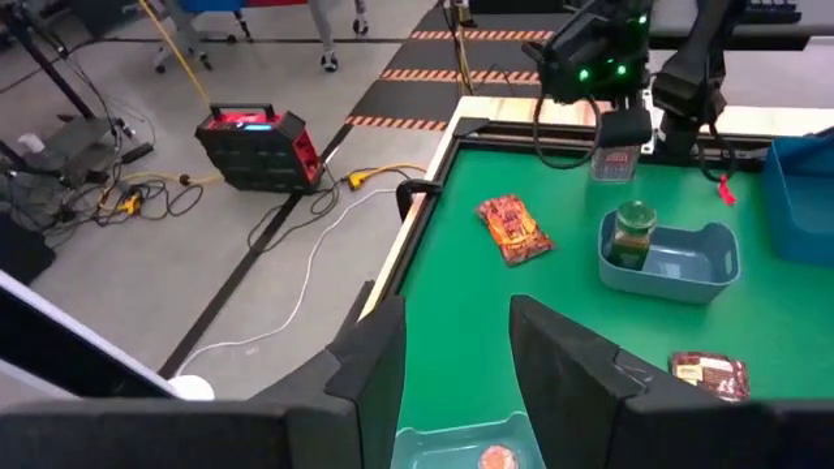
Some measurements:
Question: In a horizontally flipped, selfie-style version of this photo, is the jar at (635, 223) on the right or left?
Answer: Left

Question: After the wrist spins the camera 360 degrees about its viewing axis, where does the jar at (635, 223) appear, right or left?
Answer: Right

